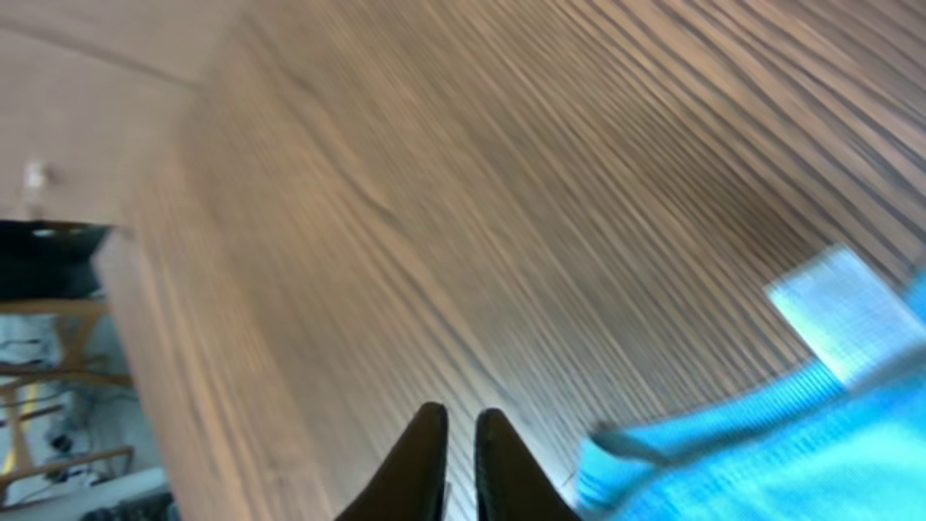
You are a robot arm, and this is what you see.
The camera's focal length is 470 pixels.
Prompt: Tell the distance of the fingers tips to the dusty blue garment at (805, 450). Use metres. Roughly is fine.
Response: 0.12 metres.

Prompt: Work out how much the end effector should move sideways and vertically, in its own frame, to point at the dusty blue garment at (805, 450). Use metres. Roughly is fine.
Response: Right by 0.11 metres; down by 0.05 metres.

